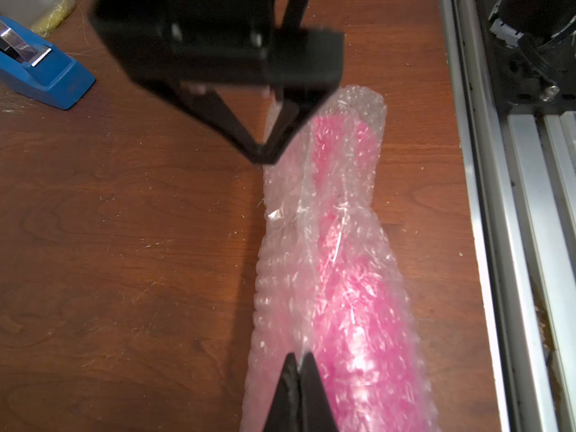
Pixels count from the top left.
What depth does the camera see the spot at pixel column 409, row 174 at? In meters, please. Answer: 0.202 meters
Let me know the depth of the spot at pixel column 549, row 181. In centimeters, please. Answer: 18.3 centimeters
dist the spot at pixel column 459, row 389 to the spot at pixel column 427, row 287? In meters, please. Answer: 0.060 meters
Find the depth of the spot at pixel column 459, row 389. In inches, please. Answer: 5.7 inches
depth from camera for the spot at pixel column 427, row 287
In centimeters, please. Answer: 16.9 centimeters
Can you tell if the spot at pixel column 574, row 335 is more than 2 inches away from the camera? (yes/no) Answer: Yes
